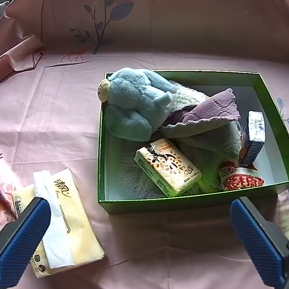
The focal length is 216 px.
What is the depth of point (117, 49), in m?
0.47
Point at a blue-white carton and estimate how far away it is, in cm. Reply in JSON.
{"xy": [254, 133], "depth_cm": 26.4}
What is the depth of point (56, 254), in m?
0.20
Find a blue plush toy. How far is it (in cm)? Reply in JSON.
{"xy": [139, 105], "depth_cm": 27.3}
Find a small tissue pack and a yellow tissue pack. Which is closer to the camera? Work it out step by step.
Small tissue pack: at (167, 166), depth: about 25.4 cm
Yellow tissue pack: at (61, 217), depth: about 22.3 cm
Compare the depths: 22.3 < 25.4
Closer: yellow tissue pack
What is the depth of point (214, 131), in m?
0.26
